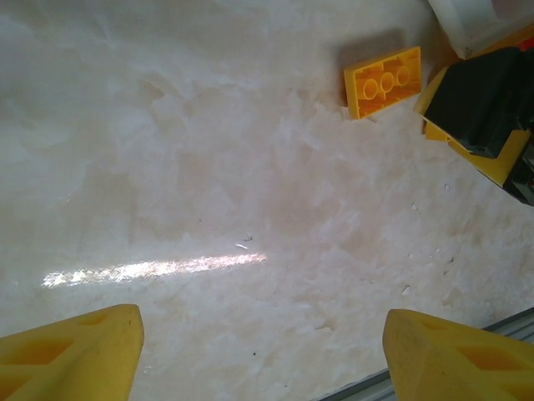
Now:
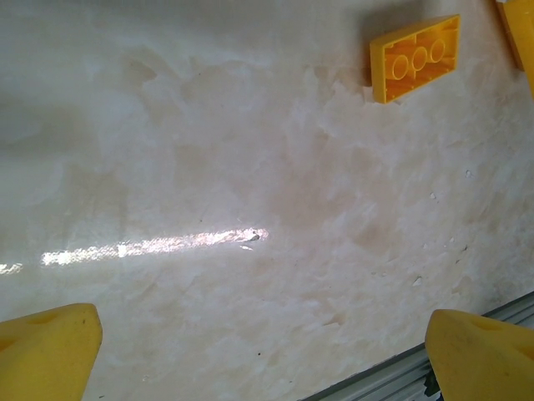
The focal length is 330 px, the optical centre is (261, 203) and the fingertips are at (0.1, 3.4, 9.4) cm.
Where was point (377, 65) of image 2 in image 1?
[350, 87]
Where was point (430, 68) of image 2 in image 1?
[397, 90]
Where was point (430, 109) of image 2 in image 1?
[404, 127]
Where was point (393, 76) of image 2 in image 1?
[365, 96]
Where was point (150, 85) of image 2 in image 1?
[159, 103]
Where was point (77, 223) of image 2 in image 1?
[94, 217]
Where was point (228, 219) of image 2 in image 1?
[224, 220]
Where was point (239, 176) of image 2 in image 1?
[233, 182]
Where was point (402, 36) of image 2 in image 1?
[370, 63]
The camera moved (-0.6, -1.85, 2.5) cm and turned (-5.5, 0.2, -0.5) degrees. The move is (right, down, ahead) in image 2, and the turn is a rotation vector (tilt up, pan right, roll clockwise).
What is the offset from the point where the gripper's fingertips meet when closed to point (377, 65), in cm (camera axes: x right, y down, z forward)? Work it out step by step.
Match in image 1: (350, 87)
Lens distortion: small
Without the rotation = (350, 87) rotated by (5.5, -0.2, 0.5) degrees = (353, 51)
Disparity in x = 353 − 377 = -24 px
Pixels from centre = 353 − 261 = 92 px
Depth = (focal length × move right − pixels from centre × move ahead) ÷ disparity = (330 × (-0.6) − 92 × 2.5) ÷ (-24) = (-198 − 230) ÷ (-24) = -428 ÷ (-24) = 17.8 cm
Right of the camera = (x − centre x) × depth ÷ focal length = (377 − 261) × 17.8 ÷ 330 = 6.3 cm
Down from the camera = (y − centre y) × depth ÷ focal length = (65 − 203) × 17.8 ÷ 330 = -7.4 cm
From the fingertips = (right, down, depth) − fingertips = (6.3, -7.4, 17.8) − (0.1, 3.4, 9.4) = (6.2, -10.8, 8.4) cm
If I closed now, would that point be between the fingertips? no
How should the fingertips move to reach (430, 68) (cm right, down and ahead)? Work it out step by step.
Match in image 1: (397, 90)
Lens distortion: small
Without the rotation = (397, 90) rotated by (5.5, -0.2, 0.5) degrees = (402, 55)
Disparity in x = 402 − 430 = -28 px
Pixels from centre = 402 − 261 = 141 px
Depth = (focal length × move right − pixels from centre × move ahead) ÷ disparity = (330 × (-0.6) − 141 × 2.5) ÷ (-28) = (-198 − 352.5) ÷ (-28) = -550.5 ÷ (-28) = 19.7 cm
Right of the camera ≈ 10.3 cm
Down from the camera ≈ -8.1 cm
From the fingertips = (right, down, depth) − fingertips = (10.3, -8.1, 19.7) − (0.1, 3.4, 9.4) = (10.2, -11.5, 10.3) cm
If I closed now, would that point be between the fingertips? no
